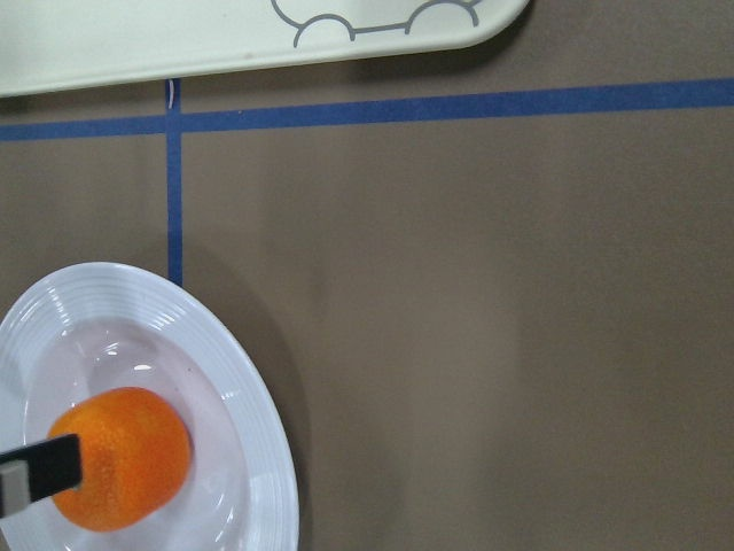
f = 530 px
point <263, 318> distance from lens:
0.279 m.
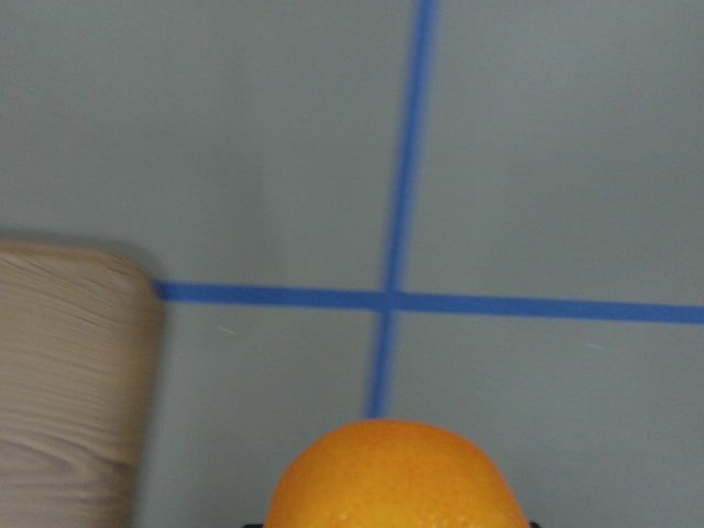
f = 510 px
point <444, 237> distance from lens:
0.259 m.
